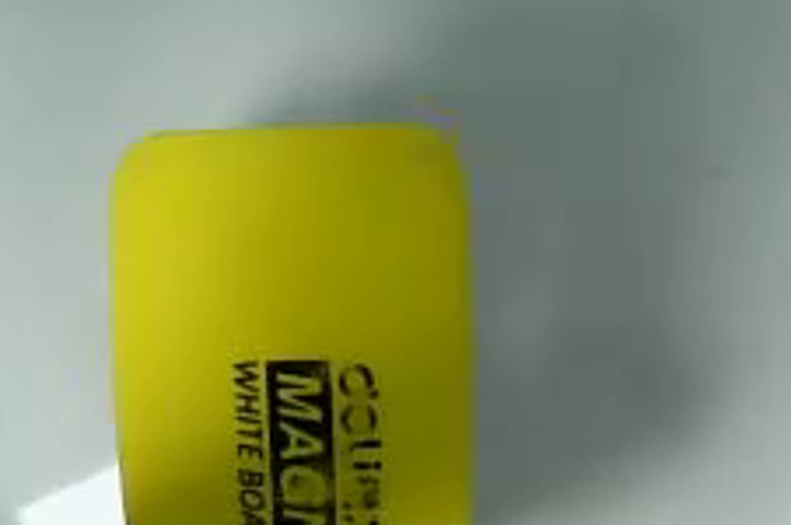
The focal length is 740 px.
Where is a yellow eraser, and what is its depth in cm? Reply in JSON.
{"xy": [288, 257], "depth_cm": 9.0}
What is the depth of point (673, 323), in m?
0.150
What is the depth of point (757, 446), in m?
0.147
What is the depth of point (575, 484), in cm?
14.9
